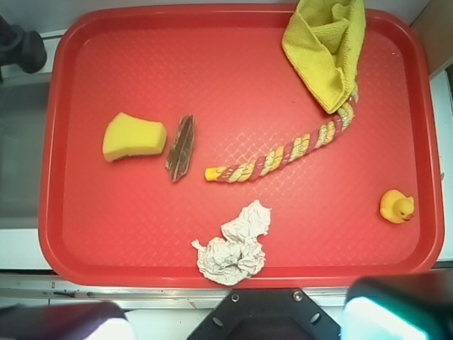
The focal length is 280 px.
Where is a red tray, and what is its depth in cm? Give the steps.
Position in the image: (78, 209)
Endpoints: (45, 146), (436, 146)
Size in the image = 436 − 45 = 391 px
True size ≈ 41.9 cm
Distance = focal length × true size / size in the image = 280 × 41.9 / 391 = 30.0 cm
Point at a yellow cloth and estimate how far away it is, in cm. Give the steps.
Position in the image: (326, 46)
Endpoints: (287, 57), (359, 57)
Size in the image = 359 − 287 = 72 px
True size ≈ 7.6 cm
Distance = focal length × true size / size in the image = 280 × 7.6 / 72 = 29.6 cm
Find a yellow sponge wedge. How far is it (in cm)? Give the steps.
Position in the image: (133, 136)
Endpoints: (104, 139), (165, 130)
Size in the image = √((165 − 104)² + (139 − 130)²) = 62 px
True size ≈ 6.1 cm
Distance = focal length × true size / size in the image = 280 × 6.1 / 62 = 27.5 cm
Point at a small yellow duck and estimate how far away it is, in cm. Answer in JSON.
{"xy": [396, 206], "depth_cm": 27.6}
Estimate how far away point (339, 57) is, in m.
0.29
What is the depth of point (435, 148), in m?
0.29
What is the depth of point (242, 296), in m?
0.27
